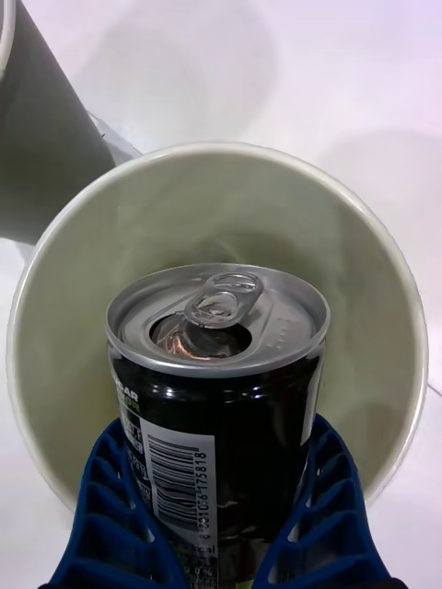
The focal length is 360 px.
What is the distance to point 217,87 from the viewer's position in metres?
0.426

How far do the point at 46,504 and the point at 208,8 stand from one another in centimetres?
61.3

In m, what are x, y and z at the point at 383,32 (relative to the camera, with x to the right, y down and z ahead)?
(0.193, -0.307, 0.414)

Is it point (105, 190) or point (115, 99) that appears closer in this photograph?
point (105, 190)

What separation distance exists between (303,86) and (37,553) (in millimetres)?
604

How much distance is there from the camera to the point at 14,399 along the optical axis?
7.10 inches

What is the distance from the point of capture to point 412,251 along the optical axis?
38.8cm

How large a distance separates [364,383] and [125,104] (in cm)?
41.4

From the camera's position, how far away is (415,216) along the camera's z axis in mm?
391

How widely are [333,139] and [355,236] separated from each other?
0.267 metres

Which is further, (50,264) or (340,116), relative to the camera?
(340,116)

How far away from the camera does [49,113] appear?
0.269 meters

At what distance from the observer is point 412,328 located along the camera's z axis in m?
0.174

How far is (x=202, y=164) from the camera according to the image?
195 millimetres

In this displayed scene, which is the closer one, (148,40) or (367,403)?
(367,403)

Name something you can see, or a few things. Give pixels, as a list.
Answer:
- can (218, 386)

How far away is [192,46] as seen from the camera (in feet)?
1.425

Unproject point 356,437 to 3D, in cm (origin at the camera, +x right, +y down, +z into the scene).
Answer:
(7.5, 7.5, 19.2)
